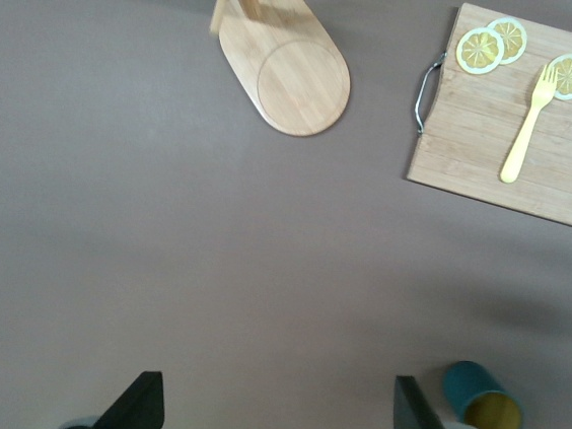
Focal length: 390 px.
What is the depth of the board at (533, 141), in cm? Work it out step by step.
Actual size ≈ 23.9 cm
Edges: (515, 209), (564, 31)
Apparent size = √((564 - 515)² + (209 - 31)²) = 185 px
Depth = focal length × actual size / apparent size = 390 × 23.9 / 185 = 50.4 cm
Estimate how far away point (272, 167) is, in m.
0.572
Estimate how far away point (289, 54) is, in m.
0.539
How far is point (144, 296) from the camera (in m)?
0.610
